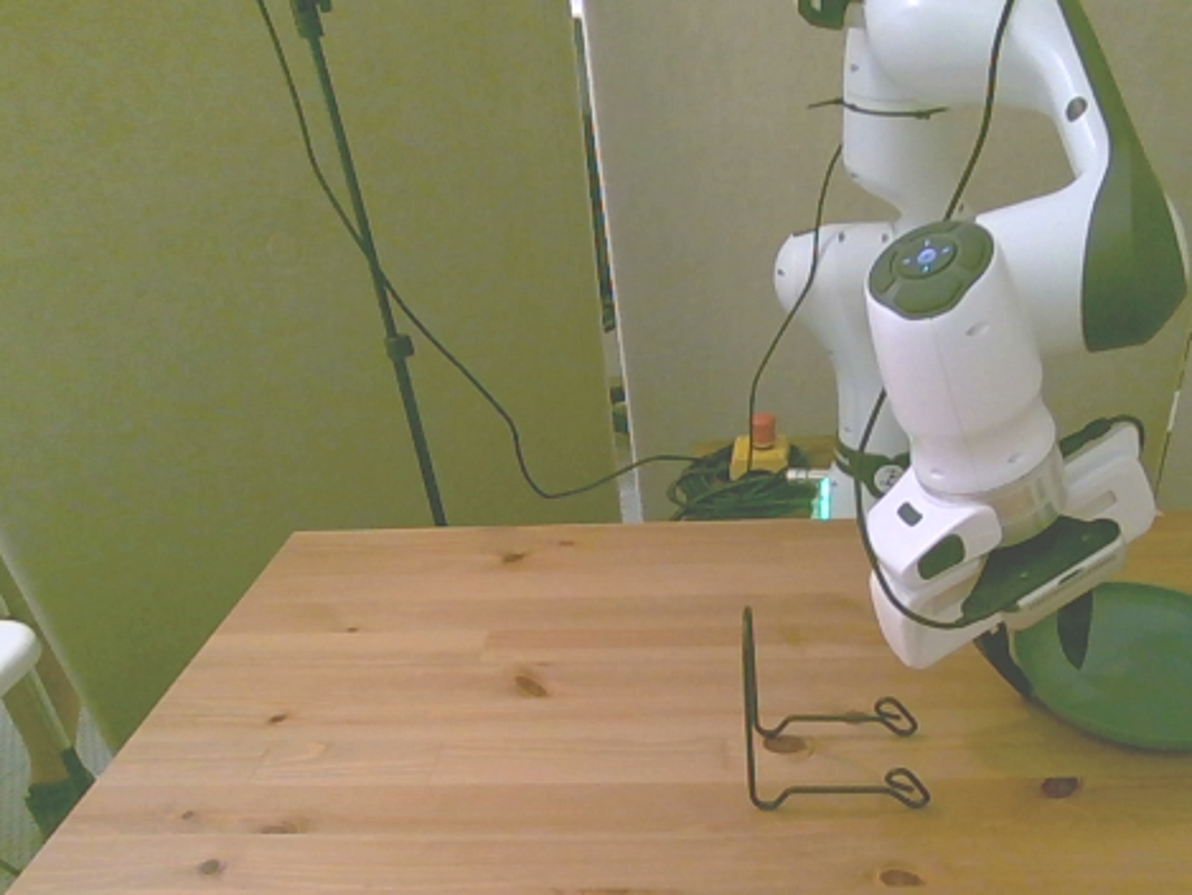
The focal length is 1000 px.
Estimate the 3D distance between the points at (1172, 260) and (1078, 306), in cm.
5.3
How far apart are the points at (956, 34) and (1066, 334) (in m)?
0.225
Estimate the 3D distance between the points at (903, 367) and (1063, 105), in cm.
22.4
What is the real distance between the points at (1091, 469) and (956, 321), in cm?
17.2
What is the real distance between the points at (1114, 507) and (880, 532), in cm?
15.7
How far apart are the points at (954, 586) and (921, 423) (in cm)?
12.6
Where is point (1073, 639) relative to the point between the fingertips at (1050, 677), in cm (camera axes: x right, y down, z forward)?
0.9, -2.9, -2.2
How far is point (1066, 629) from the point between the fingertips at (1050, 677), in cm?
4.2
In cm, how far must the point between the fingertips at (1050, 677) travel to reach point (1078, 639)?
4.2
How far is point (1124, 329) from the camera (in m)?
0.575
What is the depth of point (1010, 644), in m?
0.691
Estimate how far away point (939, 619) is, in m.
0.643
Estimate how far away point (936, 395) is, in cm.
53.6
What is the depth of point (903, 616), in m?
0.623
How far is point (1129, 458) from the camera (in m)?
0.630
